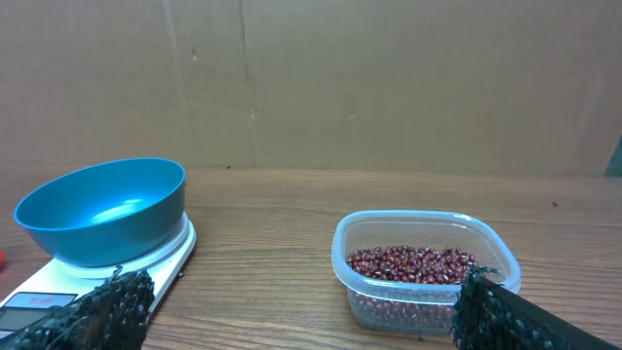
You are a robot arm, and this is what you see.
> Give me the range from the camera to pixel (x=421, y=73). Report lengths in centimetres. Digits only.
53.6
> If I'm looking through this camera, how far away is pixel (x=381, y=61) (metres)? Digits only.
0.536
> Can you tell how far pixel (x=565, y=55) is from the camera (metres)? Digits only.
0.496
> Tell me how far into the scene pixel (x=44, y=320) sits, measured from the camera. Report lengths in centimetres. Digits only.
6.2
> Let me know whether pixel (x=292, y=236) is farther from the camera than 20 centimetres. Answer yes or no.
Yes
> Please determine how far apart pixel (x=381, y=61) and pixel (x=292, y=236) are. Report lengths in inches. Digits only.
13.0
